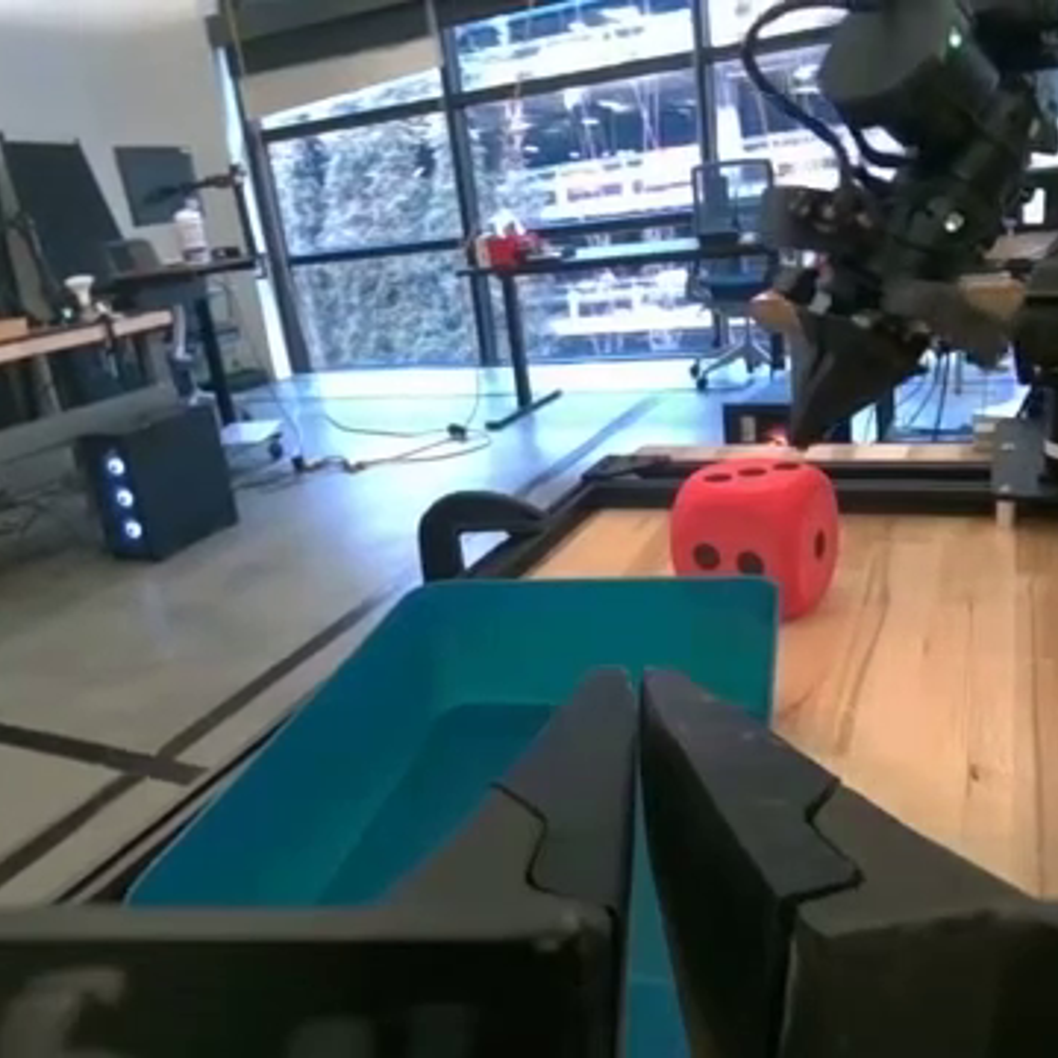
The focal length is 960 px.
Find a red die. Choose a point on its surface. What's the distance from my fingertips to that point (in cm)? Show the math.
Where the fingertips would meet: pixel (643, 704), depth ≈ 11.0 cm
Red die: pixel (756, 509), depth ≈ 53.7 cm
Forward = object depth - fingertip depth = 53.7 - 11.0 = 42.7 cm
Right of the fingertips ≈ 10.3 cm
Down from the fingertips ≈ -3.5 cm
Total distance = √(forward² + right² + down²) = √(42.7² + 10.3² + (-3.5)²) = 44.1 cm
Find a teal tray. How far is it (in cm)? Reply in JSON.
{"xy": [362, 783], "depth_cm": 42.1}
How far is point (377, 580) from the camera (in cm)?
307.4
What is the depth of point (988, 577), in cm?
57.7
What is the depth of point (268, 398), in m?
5.490
